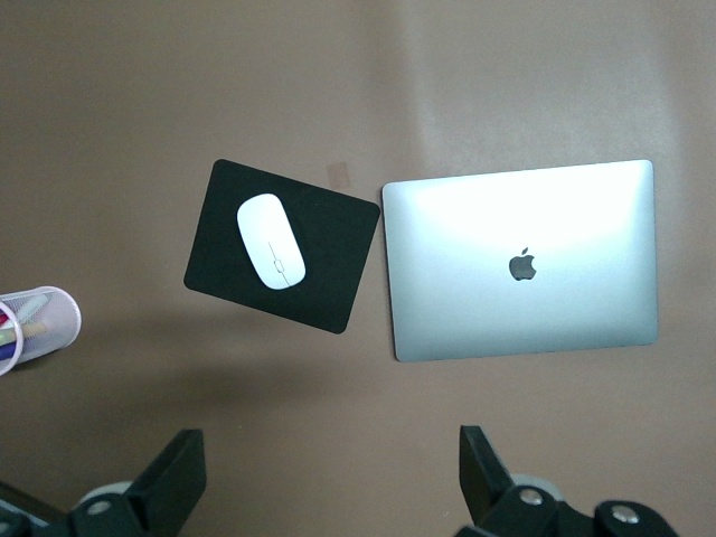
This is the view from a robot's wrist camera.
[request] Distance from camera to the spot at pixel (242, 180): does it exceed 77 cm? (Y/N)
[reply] N.
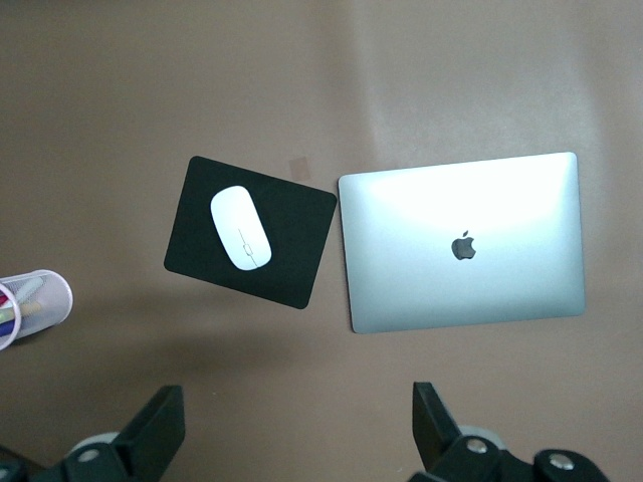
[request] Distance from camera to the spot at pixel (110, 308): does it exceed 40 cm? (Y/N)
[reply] Y.
